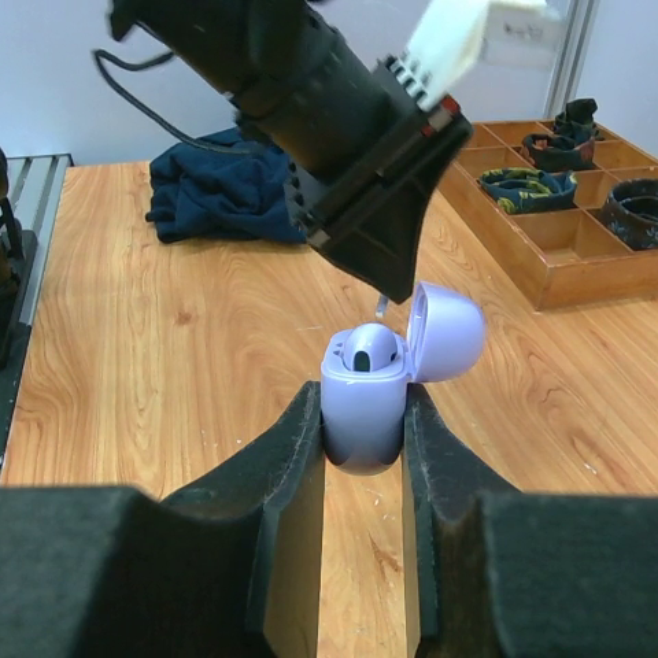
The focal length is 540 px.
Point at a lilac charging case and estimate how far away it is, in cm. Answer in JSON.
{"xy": [362, 403], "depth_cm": 11.5}
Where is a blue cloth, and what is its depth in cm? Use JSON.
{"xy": [210, 195], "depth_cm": 52.0}
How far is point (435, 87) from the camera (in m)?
0.242
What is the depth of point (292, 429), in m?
0.108
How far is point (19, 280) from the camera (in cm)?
45.3
